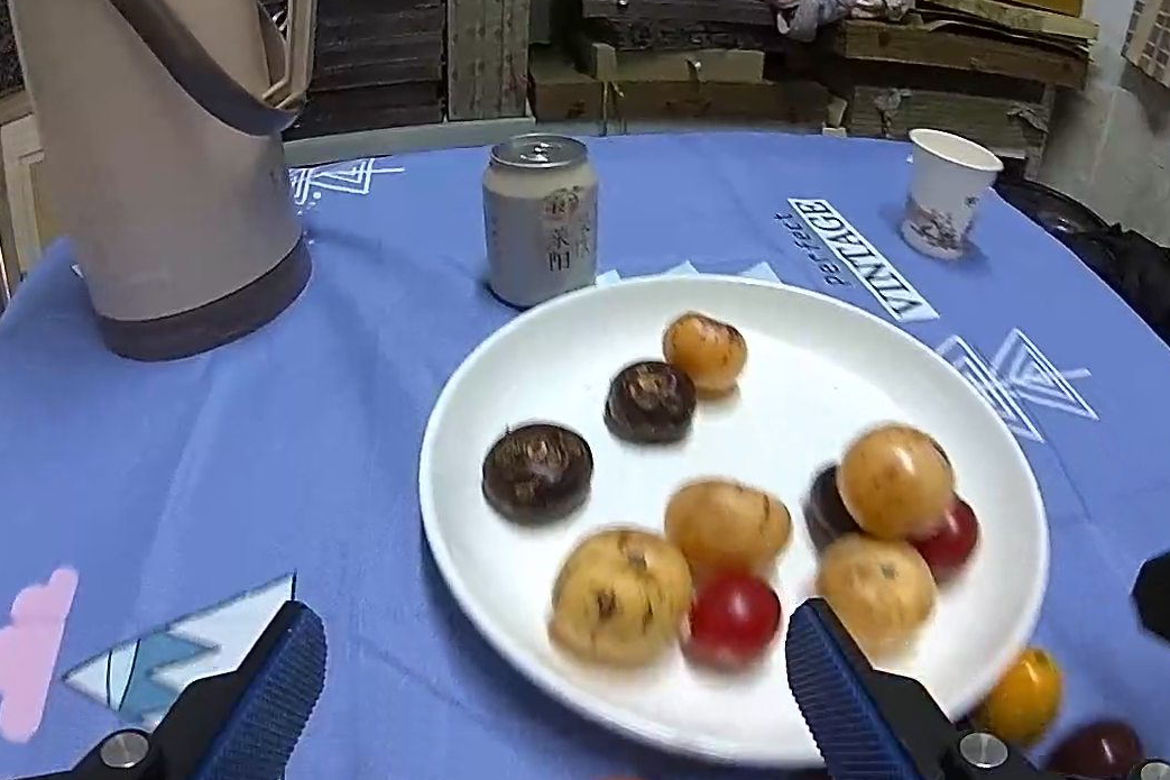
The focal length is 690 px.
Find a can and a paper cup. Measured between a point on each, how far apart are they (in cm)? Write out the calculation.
Can: pixel (539, 175), depth ≈ 34.8 cm
Paper cup: pixel (949, 170), depth ≈ 41.0 cm
Gap in the image plane ≈ 29.3 cm
Depth gap = 41.0 - 34.8 = 6.2 cm
Straight-line distance = √(gap in the image plane² + depth gap²) = √(29.3² + 6.2²) = 29.9 cm
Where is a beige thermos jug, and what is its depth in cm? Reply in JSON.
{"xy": [164, 83], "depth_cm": 27.9}
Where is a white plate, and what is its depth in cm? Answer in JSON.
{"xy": [831, 373], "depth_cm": 33.7}
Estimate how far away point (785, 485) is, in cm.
28.9
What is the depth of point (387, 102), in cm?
125.0
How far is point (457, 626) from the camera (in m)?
0.24
